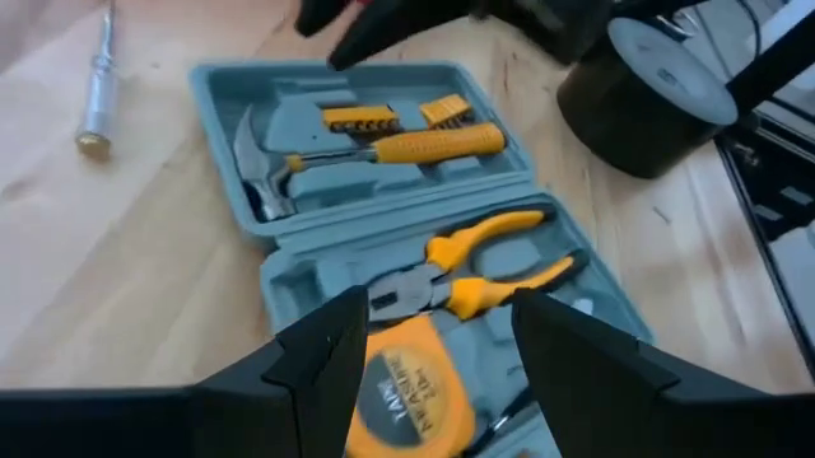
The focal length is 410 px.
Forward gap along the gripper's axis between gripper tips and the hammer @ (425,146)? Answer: Along the gripper's pointing direction, the hammer @ (425,146) lies ahead of the fingertips by 174 millimeters.
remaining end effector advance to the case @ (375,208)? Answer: The remaining forward travel before the fingers are even with the case @ (375,208) is 120 millimeters.
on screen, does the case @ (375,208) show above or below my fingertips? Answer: In the photo, the case @ (375,208) is above the fingertips.
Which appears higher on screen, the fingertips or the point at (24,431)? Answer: The fingertips are higher in the shot.
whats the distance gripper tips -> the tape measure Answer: The distance from the fingertips to the tape measure is 83 millimeters.
